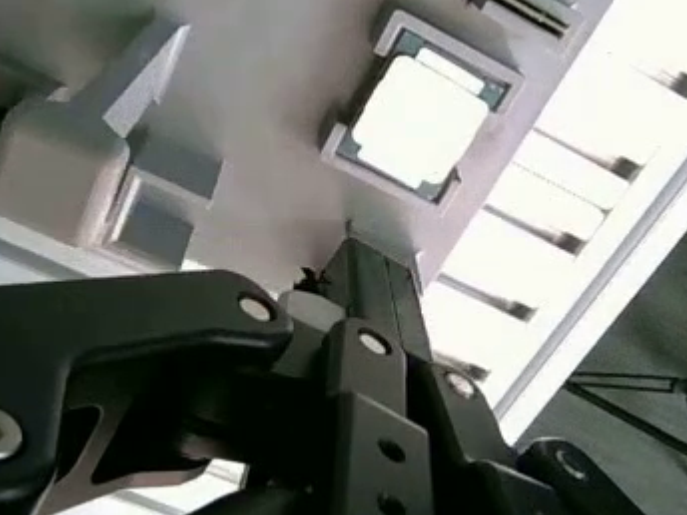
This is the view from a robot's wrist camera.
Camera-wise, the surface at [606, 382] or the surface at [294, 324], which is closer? surface at [294, 324]
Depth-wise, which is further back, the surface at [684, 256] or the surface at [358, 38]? surface at [684, 256]
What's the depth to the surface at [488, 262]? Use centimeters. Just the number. 37.0
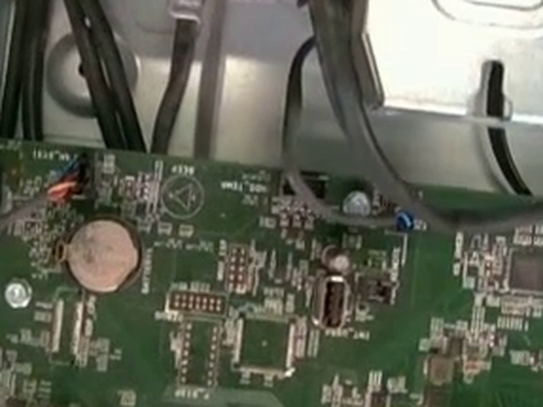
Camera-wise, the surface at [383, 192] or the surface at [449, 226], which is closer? surface at [383, 192]
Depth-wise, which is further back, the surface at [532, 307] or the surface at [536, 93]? surface at [532, 307]
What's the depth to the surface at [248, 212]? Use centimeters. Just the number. 21.7
